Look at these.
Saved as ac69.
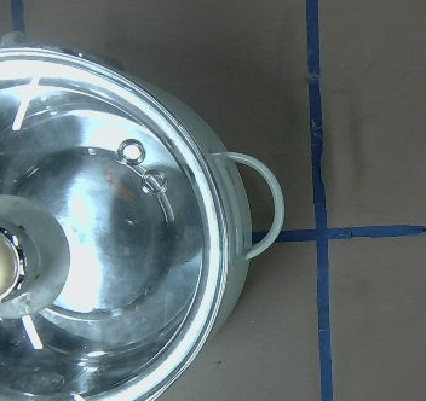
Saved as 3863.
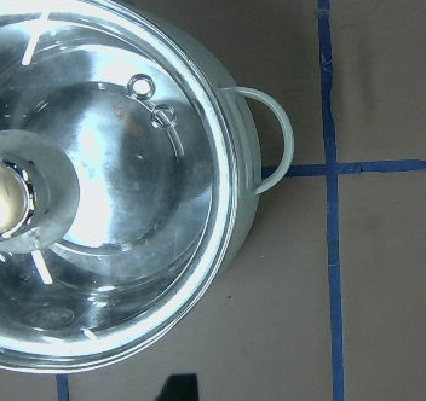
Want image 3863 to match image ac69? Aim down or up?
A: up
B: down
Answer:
A
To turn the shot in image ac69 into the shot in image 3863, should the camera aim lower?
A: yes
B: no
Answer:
A
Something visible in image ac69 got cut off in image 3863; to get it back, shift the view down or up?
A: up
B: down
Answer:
A
